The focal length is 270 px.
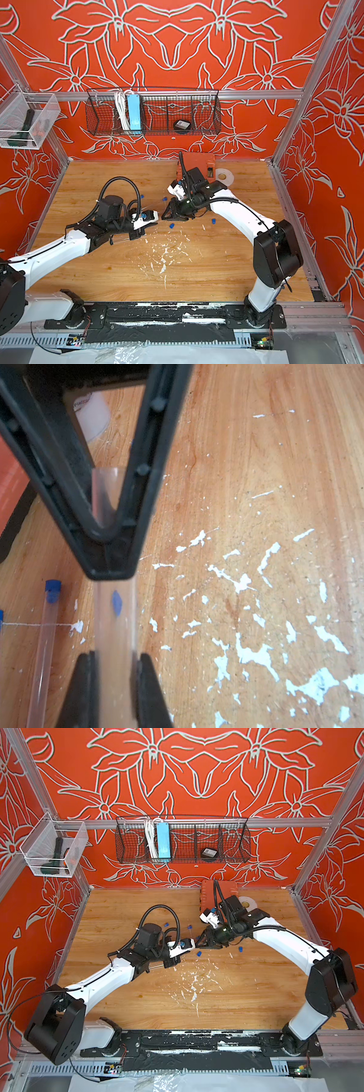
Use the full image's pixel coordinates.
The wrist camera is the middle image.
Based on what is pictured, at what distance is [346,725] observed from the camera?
0.212 m

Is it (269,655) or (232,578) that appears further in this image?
(232,578)

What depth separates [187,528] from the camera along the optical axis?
285mm

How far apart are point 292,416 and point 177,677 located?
0.282m

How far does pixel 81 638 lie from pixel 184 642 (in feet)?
0.317

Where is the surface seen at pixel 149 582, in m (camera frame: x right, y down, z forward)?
(-0.033, 0.032, 0.267)

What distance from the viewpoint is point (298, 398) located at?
0.335 metres

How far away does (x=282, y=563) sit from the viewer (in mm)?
259

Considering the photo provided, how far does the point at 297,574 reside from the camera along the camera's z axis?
0.833 ft

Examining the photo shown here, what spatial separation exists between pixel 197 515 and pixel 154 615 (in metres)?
0.105

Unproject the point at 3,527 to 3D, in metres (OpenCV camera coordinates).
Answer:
(-0.212, -0.020, 0.285)

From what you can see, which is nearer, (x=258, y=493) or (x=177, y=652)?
(x=177, y=652)

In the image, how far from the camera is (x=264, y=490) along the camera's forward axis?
291 mm

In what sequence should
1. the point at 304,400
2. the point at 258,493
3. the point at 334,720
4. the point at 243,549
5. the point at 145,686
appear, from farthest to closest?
1. the point at 304,400
2. the point at 258,493
3. the point at 243,549
4. the point at 334,720
5. the point at 145,686

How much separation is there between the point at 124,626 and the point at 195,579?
176mm

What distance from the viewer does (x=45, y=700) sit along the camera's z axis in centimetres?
23.4

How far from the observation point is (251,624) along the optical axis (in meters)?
0.242

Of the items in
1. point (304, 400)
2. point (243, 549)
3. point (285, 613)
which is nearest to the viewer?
point (285, 613)

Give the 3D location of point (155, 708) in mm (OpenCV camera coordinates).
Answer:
(-8, 40, 76)

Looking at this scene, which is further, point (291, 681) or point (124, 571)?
point (291, 681)

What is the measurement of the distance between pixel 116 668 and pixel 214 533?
203 mm

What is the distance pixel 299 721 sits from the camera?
0.704 ft
